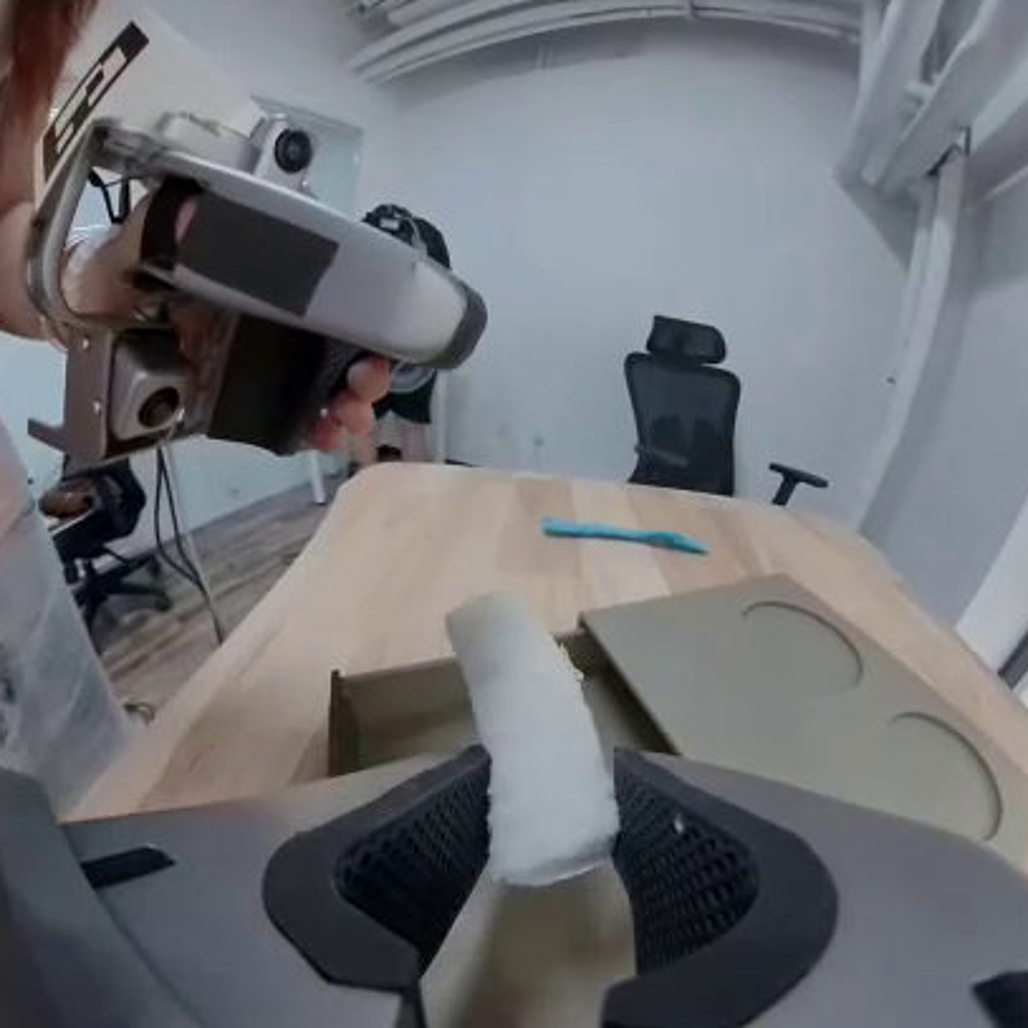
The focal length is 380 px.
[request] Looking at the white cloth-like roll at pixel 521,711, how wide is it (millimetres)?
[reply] 33
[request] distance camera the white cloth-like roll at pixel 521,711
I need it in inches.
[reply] 4.2
